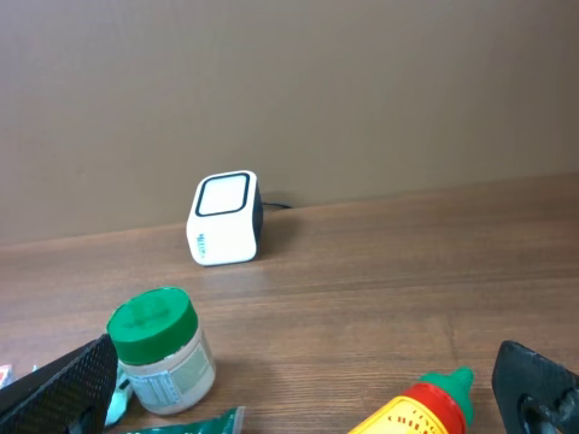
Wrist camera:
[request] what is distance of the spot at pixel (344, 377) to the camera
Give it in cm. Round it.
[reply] 32
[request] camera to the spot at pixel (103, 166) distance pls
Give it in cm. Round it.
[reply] 66
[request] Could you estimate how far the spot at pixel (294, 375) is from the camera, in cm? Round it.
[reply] 33
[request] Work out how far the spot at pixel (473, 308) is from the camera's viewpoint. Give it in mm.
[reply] 356
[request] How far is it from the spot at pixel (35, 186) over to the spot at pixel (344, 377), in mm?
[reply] 641
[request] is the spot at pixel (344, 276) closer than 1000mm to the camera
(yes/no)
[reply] Yes
